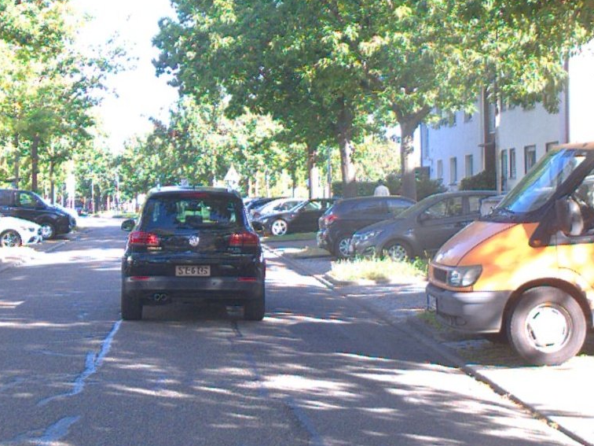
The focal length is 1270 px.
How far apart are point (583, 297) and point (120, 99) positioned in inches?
2077

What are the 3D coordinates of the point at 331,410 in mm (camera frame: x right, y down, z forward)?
(242, 1287, 9170)

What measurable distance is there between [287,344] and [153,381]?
116 inches

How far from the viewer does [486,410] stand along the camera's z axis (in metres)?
9.48

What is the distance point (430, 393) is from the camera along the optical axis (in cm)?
1027

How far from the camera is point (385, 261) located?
2457 centimetres

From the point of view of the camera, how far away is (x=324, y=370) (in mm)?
11549

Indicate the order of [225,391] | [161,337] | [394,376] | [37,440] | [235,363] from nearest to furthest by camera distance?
1. [37,440]
2. [225,391]
3. [394,376]
4. [235,363]
5. [161,337]

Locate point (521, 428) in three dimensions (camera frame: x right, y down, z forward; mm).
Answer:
(1526, 1332, 8788)

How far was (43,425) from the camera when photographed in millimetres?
8619

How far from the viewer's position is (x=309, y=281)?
2452cm

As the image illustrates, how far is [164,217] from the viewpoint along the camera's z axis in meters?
15.3

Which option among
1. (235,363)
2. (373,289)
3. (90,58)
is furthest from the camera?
(90,58)

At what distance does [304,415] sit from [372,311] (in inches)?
364

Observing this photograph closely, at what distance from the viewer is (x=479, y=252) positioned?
39.4 ft

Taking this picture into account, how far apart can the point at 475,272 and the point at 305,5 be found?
23.1 m

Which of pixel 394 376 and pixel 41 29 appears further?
pixel 41 29

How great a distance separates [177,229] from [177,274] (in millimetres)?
513

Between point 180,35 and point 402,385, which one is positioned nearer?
point 402,385

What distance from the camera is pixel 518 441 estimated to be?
324 inches

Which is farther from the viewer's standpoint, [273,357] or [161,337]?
[161,337]

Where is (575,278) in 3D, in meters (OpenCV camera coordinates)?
(2.55, 0.49, 11.82)

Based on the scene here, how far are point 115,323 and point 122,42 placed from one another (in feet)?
160
